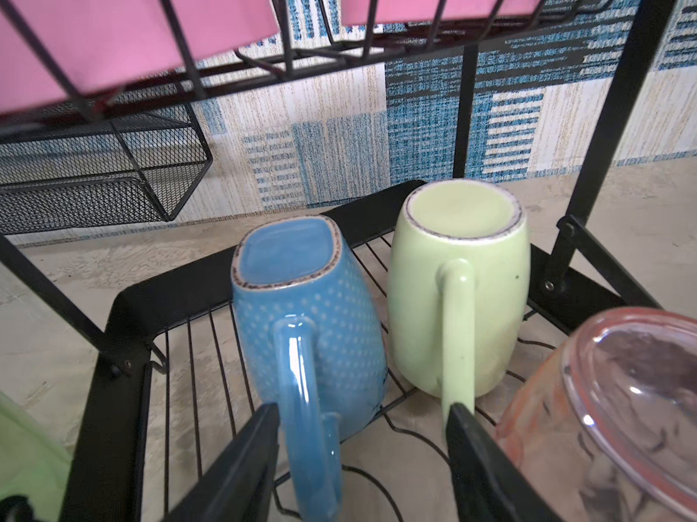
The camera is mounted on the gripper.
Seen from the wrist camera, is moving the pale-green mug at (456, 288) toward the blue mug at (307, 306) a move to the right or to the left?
left
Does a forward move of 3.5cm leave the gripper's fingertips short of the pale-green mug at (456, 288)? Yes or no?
Yes.
